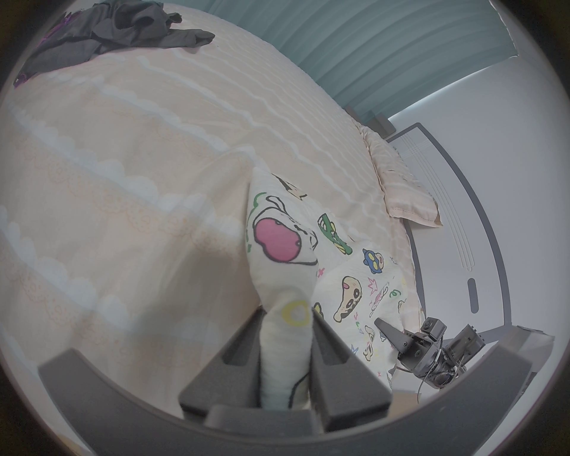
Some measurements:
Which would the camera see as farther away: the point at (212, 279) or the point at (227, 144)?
I think the point at (227, 144).
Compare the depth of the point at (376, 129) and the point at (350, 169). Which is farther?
I think the point at (376, 129).
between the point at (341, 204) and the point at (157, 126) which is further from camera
The point at (341, 204) is farther.
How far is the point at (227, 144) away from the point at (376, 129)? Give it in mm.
I get 1589 mm.
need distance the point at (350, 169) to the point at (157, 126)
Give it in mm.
About 391 mm.
